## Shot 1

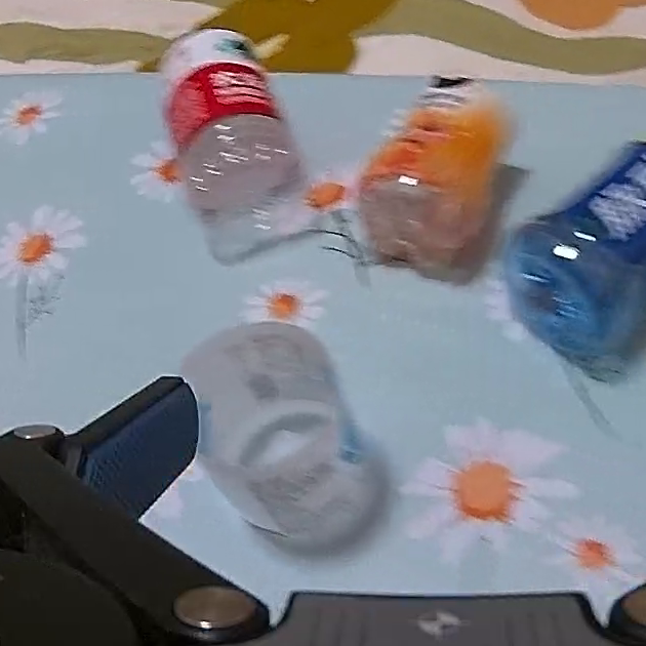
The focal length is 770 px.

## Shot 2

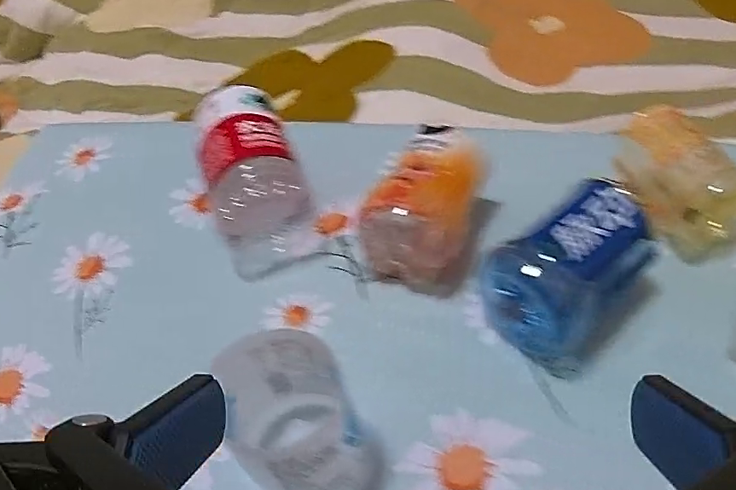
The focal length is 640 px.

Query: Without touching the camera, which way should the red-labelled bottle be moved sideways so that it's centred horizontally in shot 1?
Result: right
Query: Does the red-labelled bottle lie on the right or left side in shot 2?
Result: left
